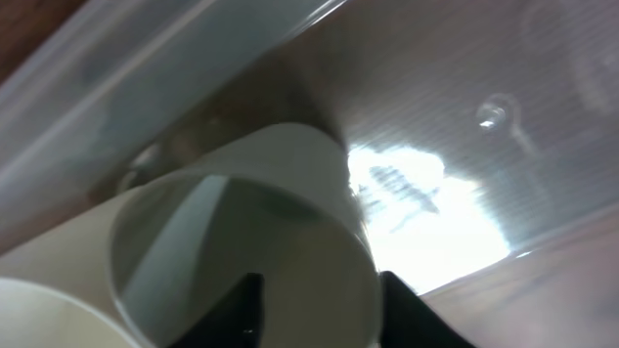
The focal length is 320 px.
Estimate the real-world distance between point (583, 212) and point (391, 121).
I get 113 millimetres.
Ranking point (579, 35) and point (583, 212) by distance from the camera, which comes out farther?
Looks like point (583, 212).
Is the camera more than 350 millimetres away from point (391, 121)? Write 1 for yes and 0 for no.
0
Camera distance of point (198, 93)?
I'd estimate 151 millimetres.
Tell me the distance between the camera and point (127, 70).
About 149 millimetres.
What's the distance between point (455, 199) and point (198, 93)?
I'd say 139 millimetres.
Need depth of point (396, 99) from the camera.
It's roughly 146 millimetres from the lens.
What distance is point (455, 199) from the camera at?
The camera is 163 millimetres from point (455, 199).
